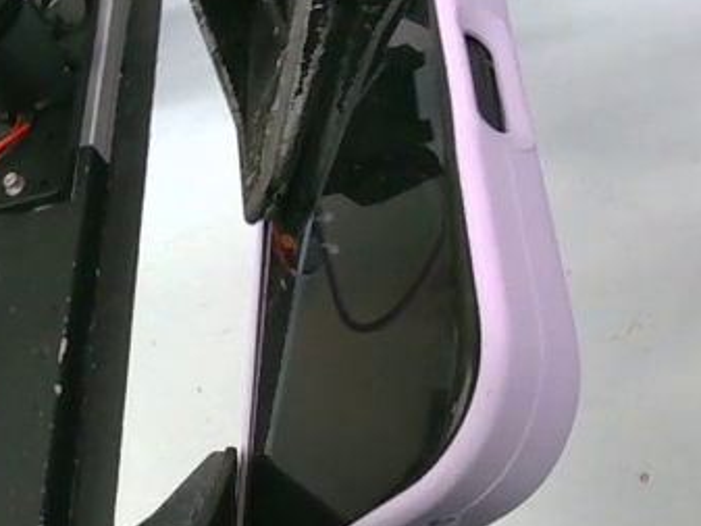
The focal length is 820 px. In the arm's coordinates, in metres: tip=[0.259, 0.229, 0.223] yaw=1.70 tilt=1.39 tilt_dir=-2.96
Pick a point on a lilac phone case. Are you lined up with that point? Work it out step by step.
Lilac phone case: pixel (506, 448)
Where the gripper would land if it went straight down: (308, 472)
Offset right in the image ≈ 0.037 m
Offset up in the image ≈ -0.023 m, ignoring height (the point only appears above the landing spot because of the viewpoint)
Image right, in the arm's axes = (cos(yaw), sin(yaw)) = (cos(1.70), sin(1.70)) = (-0.129, 0.992)
Image up, in the arm's axes = (-sin(yaw), cos(yaw)) = (-0.992, -0.129)
Move = offset right × image right + offset up × image up = 0.037 × (-0.129, 0.992) + (-0.023) × (-0.992, -0.129) = (0.018, 0.040) m
New position = tip + move = (0.259, 0.229) + (0.018, 0.040) = (0.277, 0.269) m
Length of the move = √(0.018² + 0.040²) = 0.044 m
Lined up (within 0.02 m)? 0.044 ≥ 0.02, so no
